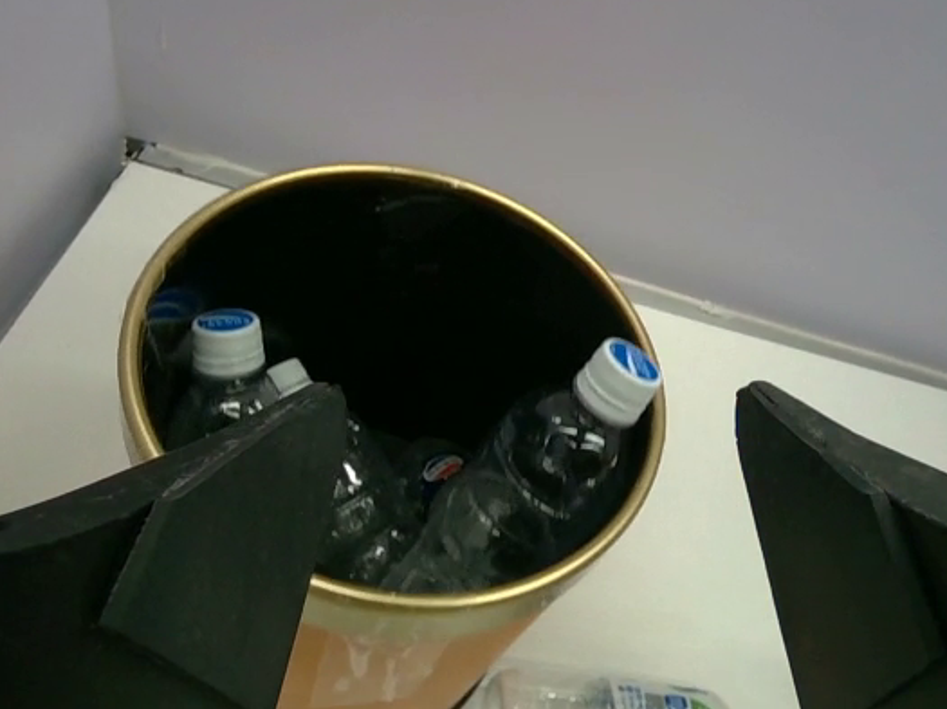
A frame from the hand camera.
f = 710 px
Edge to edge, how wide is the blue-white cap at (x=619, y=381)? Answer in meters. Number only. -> 0.030
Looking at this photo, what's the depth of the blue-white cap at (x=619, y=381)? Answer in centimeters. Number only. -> 28.4
